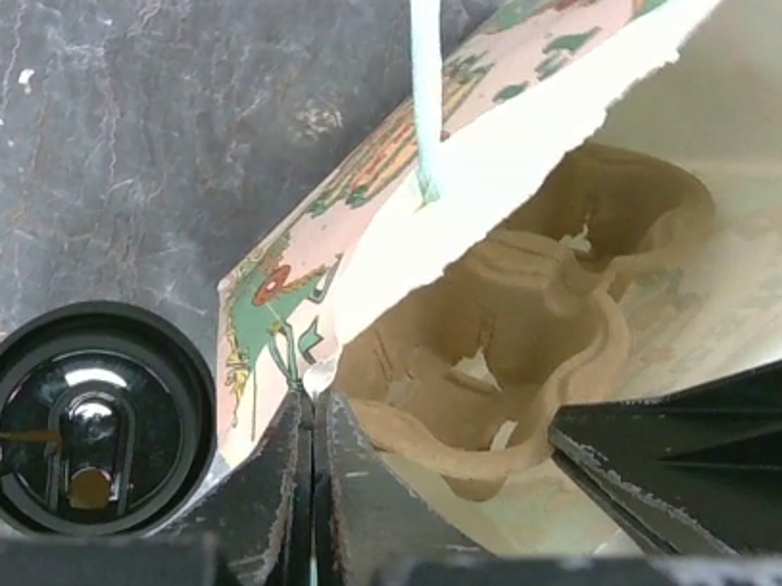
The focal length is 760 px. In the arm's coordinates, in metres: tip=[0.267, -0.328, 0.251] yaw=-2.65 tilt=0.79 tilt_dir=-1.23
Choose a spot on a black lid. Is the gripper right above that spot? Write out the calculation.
Black lid: pixel (87, 427)
Going straight down, the gripper lands at: (247, 297)
Offset right in the picture ≈ -0.062 m
Offset up in the picture ≈ -0.034 m
Picture right, in the arm's axes = (cos(yaw), sin(yaw)) = (cos(-2.65), sin(-2.65)) = (-0.882, -0.472)
Picture up, in the arm's axes = (-sin(yaw), cos(yaw)) = (0.472, -0.882)
Move = offset right * picture right + offset up * picture up = -0.062 * (-0.882, -0.472) + (-0.034) * (0.472, -0.882) = (0.039, 0.059) m
Goal = tip + move = (0.267, -0.328) + (0.039, 0.059) = (0.306, -0.269) m
Distance to move = sqrt(0.039^2 + 0.059^2) = 0.071 m
Lined up (within 0.02 m)? 0.071 >= 0.02, so no
